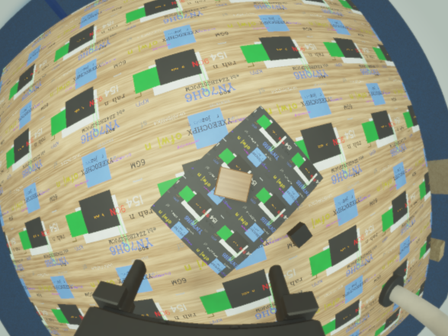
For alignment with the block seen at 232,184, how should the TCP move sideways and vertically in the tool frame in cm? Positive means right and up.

2.3, 1.5

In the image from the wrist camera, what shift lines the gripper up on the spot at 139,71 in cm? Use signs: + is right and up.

-12.9, 18.2

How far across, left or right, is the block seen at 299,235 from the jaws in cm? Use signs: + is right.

12.5

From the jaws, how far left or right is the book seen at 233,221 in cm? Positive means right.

2.6

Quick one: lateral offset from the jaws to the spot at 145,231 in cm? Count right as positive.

-10.2

